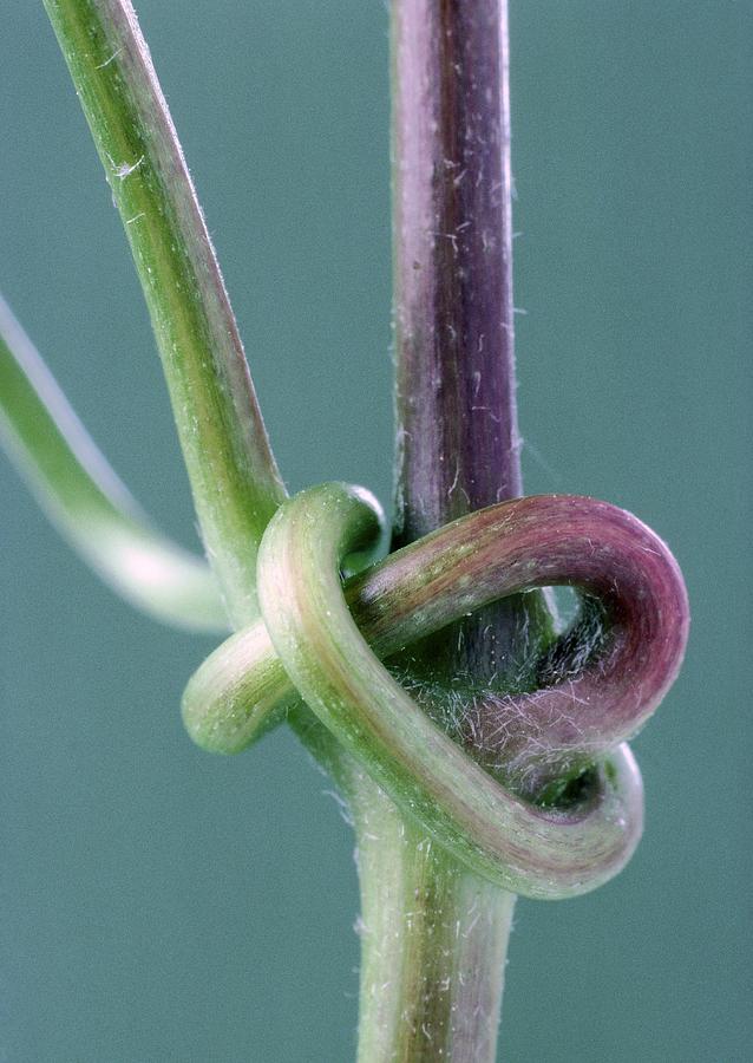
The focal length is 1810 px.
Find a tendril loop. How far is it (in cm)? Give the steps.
Position in the image: (509, 728)
Edges: (261, 611), (640, 724)
Apparent span = sqrt((640 - 261)^2 + (724 - 611)^2) = 395 px
True span ≈ 1.1 cm
Distance = focal length * true span / apparent span = 1810 * 1.1 / 395 = 5.0 cm
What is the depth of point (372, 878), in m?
0.053
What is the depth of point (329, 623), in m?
0.048
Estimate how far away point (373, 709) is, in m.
0.047
